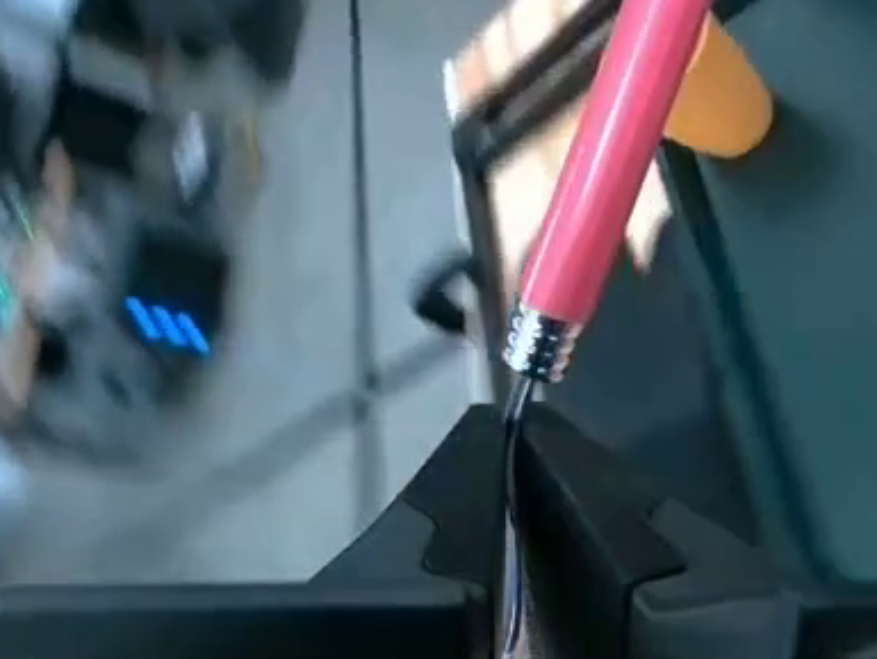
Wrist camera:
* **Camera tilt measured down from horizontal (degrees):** 36 degrees
